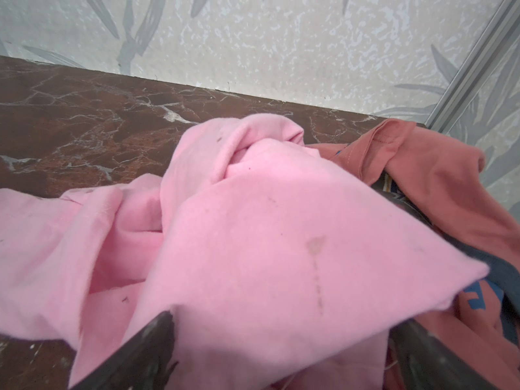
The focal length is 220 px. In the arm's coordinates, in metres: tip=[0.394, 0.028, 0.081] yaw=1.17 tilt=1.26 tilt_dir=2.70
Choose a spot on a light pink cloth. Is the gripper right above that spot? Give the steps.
Light pink cloth: pixel (246, 236)
Spot straight below the gripper: (277, 321)
Offset right in the picture: about -0.017 m
Offset up in the picture: about 0.029 m
Picture right, in the arm's axes = (cos(yaw), sin(yaw)) = (cos(1.17), sin(1.17)) = (0.390, 0.921)
Picture up, in the arm's axes = (-sin(yaw), cos(yaw)) = (-0.921, 0.390)
Move = offset right * picture right + offset up * picture up = -0.017 * (0.390, 0.921) + 0.029 * (-0.921, 0.390) = (-0.033, -0.004) m
Target = tip + move = (0.394, 0.028) + (-0.033, -0.004) = (0.361, 0.024) m
Distance to move = sqrt((-0.033)^2 + (-0.004)^2) = 0.033 m
Lined up (within 0.02 m)? 0.033 >= 0.02, so no
